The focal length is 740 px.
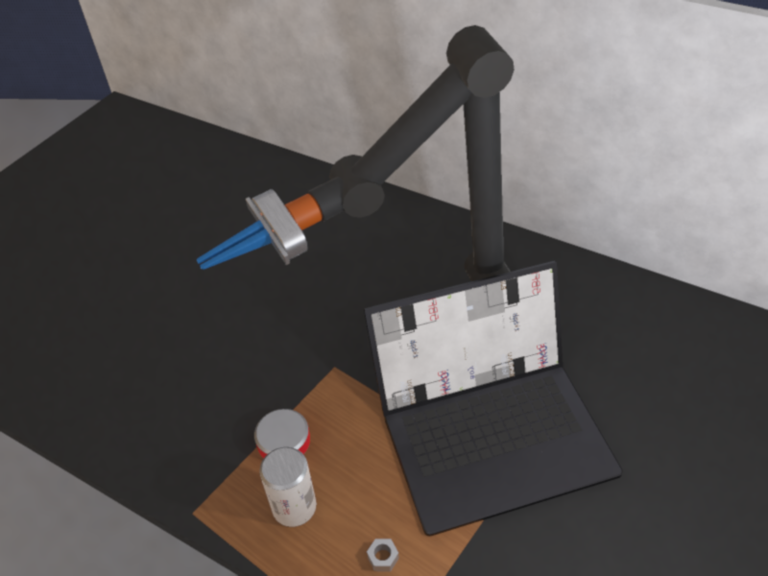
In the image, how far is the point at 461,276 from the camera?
1.42 m

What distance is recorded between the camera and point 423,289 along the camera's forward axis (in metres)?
1.40

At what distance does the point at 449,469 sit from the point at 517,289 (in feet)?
0.98

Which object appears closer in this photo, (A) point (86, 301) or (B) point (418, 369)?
(B) point (418, 369)

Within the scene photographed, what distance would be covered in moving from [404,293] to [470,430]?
1.067 ft

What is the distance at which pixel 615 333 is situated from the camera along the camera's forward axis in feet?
4.29

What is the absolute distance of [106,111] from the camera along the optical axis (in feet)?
6.05

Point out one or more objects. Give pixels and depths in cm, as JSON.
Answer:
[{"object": "laptop", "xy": [484, 399], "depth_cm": 120.9}, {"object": "can", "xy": [288, 486], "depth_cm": 100.0}]

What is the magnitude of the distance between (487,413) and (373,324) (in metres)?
0.24

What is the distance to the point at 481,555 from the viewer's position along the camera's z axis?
104.8 centimetres

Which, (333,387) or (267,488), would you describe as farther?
(333,387)

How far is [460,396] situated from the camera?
1.22 metres

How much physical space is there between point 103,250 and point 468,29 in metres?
0.92

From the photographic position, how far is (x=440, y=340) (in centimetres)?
116.9

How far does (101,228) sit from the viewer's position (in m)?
1.55

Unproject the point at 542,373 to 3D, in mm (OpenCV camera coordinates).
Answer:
(267, 144, 1240)

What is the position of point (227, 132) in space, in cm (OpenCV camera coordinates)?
(-37.5, -37.0, 176.4)
